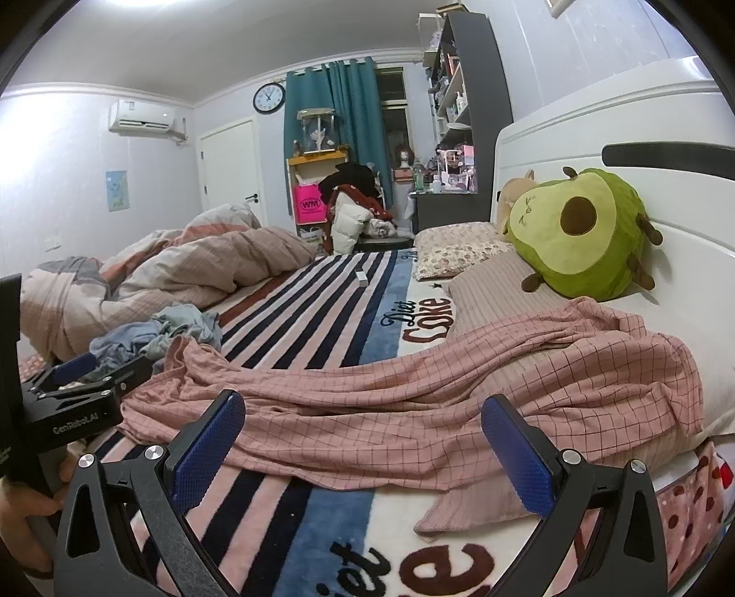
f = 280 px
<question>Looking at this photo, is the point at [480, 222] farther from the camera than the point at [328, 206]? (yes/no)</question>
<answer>no</answer>
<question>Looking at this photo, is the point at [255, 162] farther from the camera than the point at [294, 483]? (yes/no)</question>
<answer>yes</answer>
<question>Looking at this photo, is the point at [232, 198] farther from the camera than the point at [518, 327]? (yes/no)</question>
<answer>yes</answer>
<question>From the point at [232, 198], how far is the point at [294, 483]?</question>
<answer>3.70 metres</answer>
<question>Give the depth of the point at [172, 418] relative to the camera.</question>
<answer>0.34 metres</answer>
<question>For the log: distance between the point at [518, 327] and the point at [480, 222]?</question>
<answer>1.12 metres</answer>
